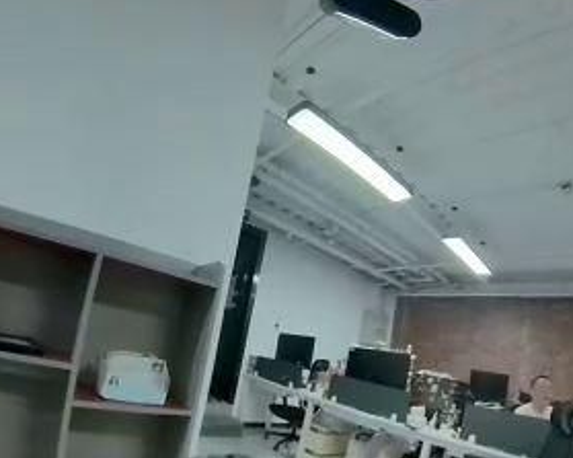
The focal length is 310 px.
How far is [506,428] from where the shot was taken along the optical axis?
4.851ft

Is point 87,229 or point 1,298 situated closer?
point 1,298

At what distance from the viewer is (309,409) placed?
99.42 inches

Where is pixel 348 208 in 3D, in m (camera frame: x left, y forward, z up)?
(-0.686, 3.575, 0.237)

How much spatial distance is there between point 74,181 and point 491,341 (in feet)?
16.821

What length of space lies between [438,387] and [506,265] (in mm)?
2866

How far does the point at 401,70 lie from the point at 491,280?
3786 millimetres

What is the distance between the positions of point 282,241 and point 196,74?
3265mm

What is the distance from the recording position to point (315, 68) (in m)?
1.987

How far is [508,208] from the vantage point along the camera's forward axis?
114.20 inches

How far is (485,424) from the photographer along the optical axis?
5.152 ft

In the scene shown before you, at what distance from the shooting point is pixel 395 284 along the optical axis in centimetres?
491.6

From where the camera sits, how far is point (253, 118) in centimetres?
94.6

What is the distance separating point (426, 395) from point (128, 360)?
228.1cm

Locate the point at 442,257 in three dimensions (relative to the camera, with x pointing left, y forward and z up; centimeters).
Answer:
(-221.5, 432.6, -33.0)

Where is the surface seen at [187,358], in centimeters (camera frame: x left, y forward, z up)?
(21.3, 61.1, -28.0)

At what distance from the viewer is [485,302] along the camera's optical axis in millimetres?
4313

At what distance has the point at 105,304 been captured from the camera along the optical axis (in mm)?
560

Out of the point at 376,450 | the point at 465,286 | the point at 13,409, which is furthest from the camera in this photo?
the point at 465,286

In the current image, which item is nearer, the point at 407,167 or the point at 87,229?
the point at 87,229

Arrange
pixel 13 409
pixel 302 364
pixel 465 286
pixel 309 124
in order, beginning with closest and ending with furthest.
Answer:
pixel 13 409
pixel 309 124
pixel 302 364
pixel 465 286

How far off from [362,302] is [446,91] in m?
3.477

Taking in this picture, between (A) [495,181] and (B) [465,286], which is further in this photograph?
(B) [465,286]
